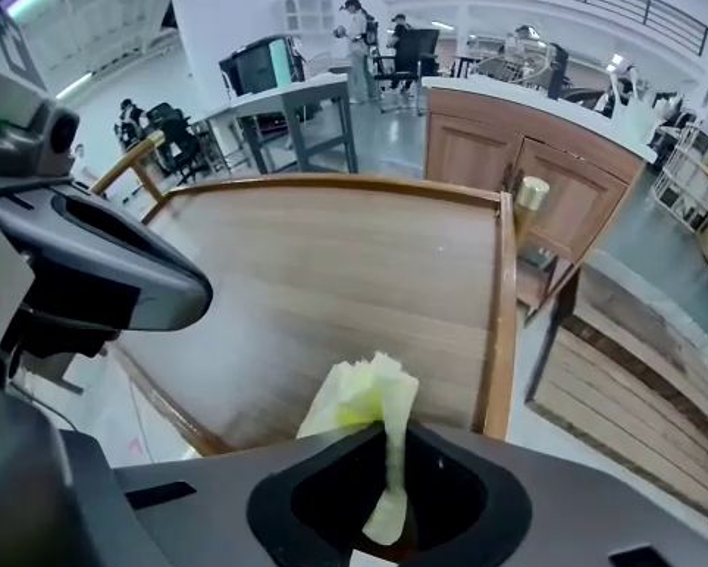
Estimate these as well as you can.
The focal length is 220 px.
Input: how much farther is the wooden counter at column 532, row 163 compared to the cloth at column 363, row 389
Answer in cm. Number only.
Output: 32.3
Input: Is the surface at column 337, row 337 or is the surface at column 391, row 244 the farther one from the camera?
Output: surface at column 391, row 244
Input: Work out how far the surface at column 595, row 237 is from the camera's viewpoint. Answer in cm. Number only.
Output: 37.5
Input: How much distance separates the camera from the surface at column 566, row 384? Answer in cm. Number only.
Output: 50.0
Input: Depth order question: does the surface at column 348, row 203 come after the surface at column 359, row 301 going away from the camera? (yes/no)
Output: yes
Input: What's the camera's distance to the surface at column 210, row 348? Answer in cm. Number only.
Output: 17.0
